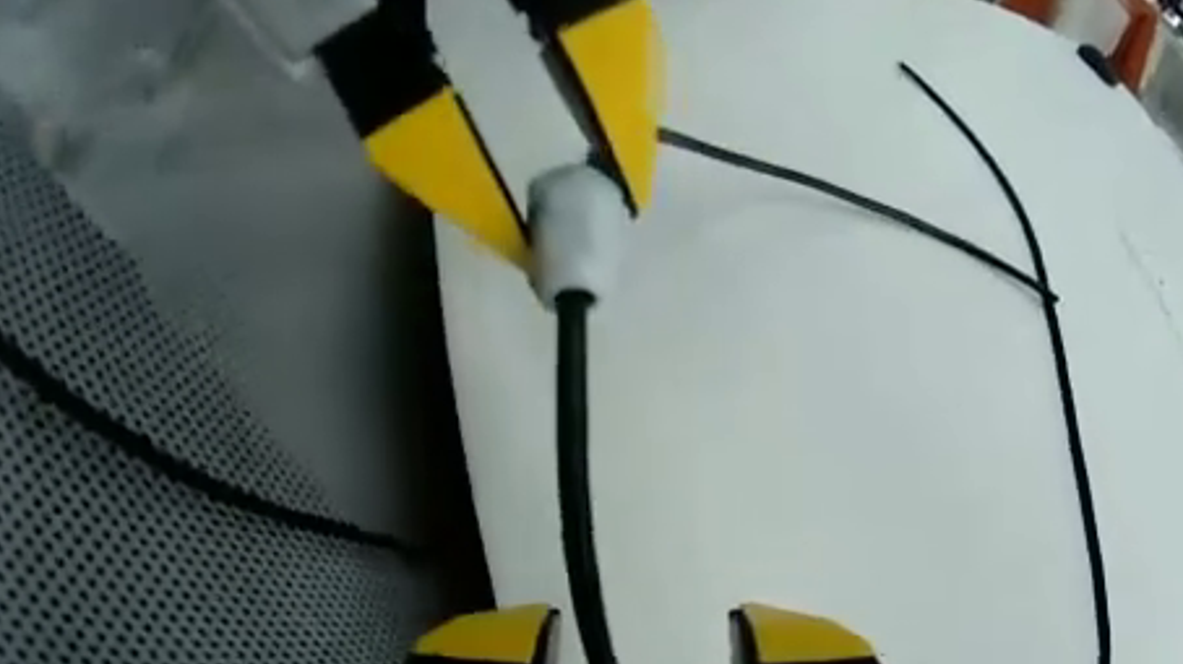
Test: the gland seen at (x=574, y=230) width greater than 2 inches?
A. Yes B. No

B

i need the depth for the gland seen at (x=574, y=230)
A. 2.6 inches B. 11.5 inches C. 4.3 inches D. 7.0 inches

C

